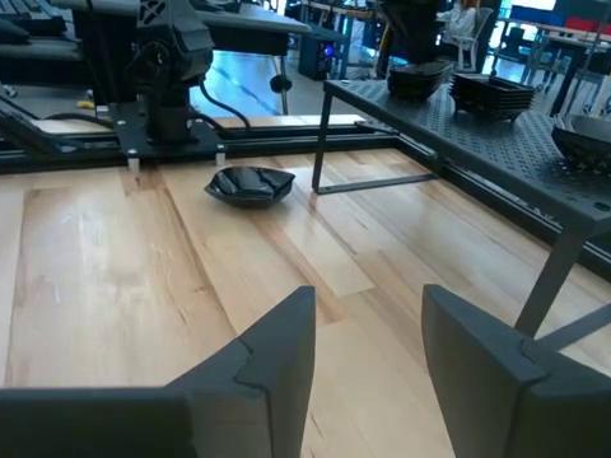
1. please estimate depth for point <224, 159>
58.2 cm.
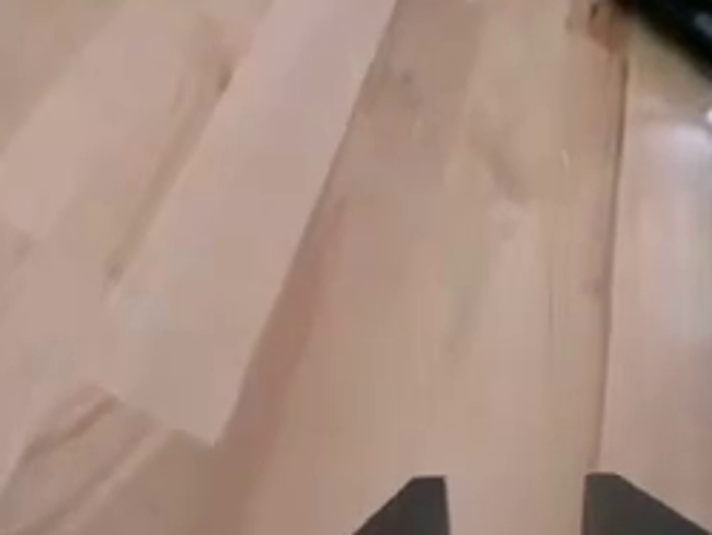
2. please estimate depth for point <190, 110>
33.5 cm.
